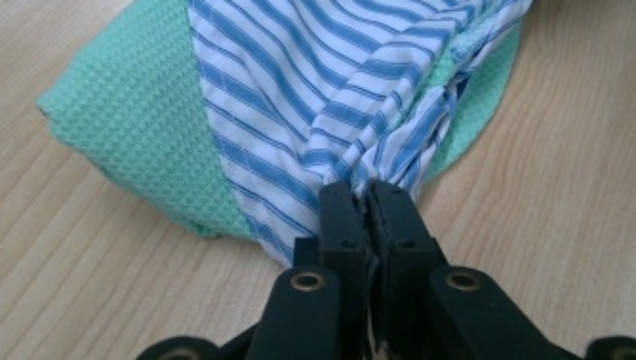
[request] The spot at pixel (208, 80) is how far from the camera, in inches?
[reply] I'd estimate 4.1 inches.
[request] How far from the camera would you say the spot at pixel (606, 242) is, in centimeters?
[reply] Around 11.5 centimeters.
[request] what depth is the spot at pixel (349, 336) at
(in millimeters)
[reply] That's 79 millimeters.
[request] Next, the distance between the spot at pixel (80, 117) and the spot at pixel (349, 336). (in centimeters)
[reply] I get 7.7 centimeters.
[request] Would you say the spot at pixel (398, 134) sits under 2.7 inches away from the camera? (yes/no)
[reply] no
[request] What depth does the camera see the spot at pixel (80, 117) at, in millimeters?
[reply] 95 millimeters.
